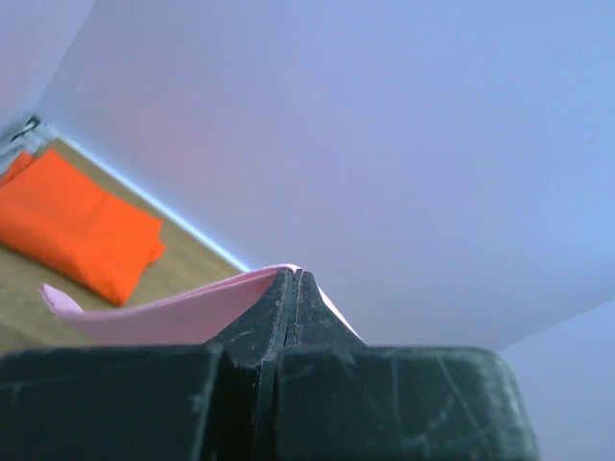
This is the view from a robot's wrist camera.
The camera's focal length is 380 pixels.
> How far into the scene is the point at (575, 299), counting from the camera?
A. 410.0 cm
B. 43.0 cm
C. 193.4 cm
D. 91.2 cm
D
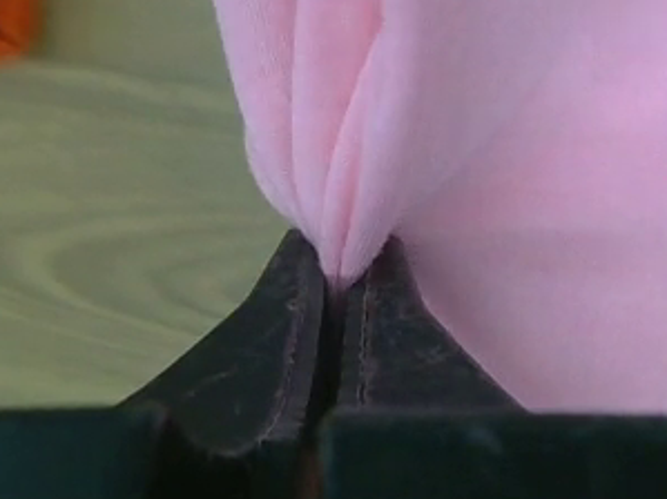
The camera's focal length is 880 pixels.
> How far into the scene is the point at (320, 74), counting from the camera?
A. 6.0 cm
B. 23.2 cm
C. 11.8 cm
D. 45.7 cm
C
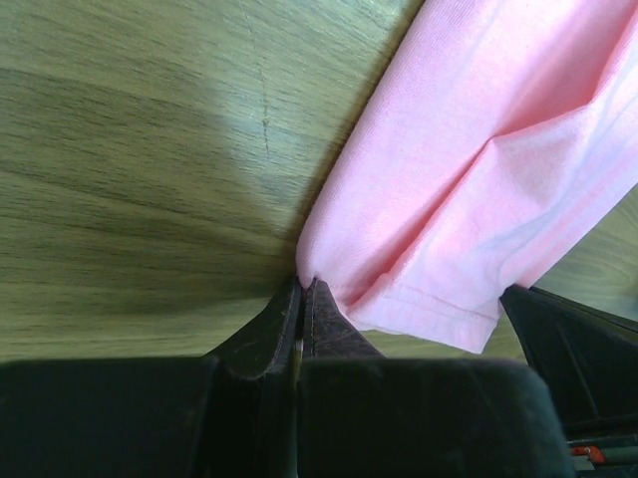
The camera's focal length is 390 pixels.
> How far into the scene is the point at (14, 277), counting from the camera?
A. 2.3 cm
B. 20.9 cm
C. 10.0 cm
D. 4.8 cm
C
